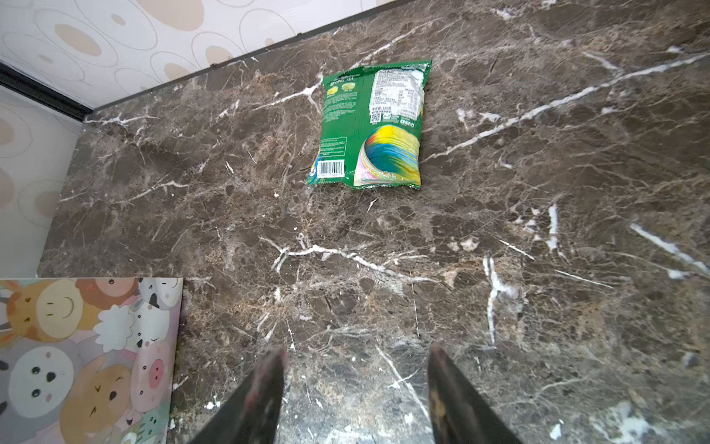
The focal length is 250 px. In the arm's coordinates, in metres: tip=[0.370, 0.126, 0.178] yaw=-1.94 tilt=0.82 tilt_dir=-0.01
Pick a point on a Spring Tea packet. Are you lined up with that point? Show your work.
Spring Tea packet: at (368, 154)
Where the gripper would land if lowered straight down: (412, 322)
Offset right in the image ~ -0.030 m
Offset up in the image ~ 0.159 m
Image right, in the arm's axes = (cos(yaw), sin(yaw)) = (cos(-1.94), sin(-1.94)) = (-0.361, -0.933)
Image up, in the arm's axes = (-sin(yaw), cos(yaw)) = (0.933, -0.361)
Move = offset right * image right + offset up * image up = -0.030 * (-0.361, -0.933) + 0.159 * (0.933, -0.361) = (0.159, -0.029) m
Target = tip + move = (0.370, 0.126) + (0.159, -0.029) = (0.529, 0.097) m
Length of the move = sqrt(0.159**2 + (-0.029)**2) = 0.162 m
Lined up (within 0.02 m)? 0.162 >= 0.02, so no
